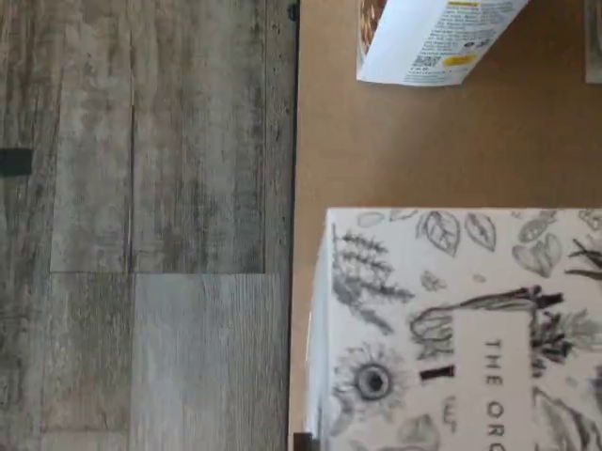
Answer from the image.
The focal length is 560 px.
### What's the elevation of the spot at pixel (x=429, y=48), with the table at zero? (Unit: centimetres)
Around 4.9 cm.

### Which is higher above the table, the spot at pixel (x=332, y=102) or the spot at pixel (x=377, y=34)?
The spot at pixel (x=377, y=34).

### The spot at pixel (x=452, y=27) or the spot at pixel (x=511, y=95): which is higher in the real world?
The spot at pixel (x=452, y=27).

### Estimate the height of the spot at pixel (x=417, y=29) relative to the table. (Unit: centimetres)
Around 6.6 cm.

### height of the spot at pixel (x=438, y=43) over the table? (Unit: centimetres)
Around 5.4 cm.

